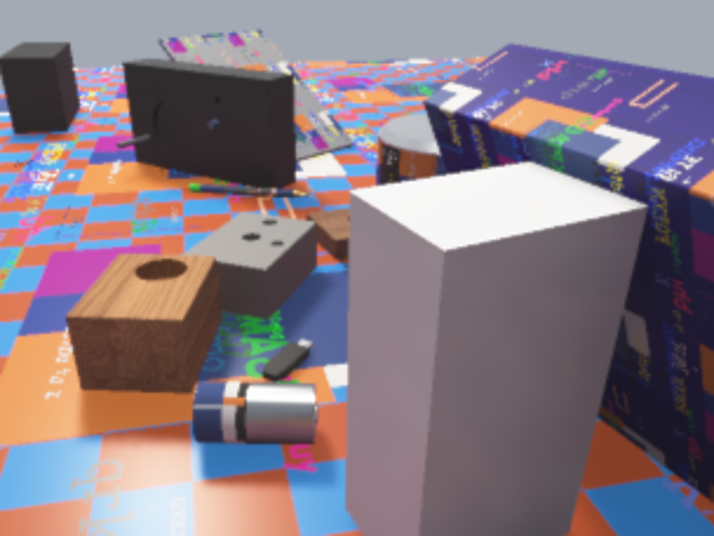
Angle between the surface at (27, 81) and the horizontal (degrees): 90
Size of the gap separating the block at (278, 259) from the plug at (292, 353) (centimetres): 3.4
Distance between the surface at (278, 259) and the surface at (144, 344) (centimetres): 10.2
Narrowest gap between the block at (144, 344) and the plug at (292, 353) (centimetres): 3.2
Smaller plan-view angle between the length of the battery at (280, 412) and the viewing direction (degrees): 89
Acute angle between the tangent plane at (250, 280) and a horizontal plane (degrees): 89
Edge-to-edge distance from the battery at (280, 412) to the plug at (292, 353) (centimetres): 2.7
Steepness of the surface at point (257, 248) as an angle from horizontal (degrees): 2
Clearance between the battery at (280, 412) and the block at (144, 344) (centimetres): 2.1
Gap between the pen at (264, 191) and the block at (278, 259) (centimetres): 11.9
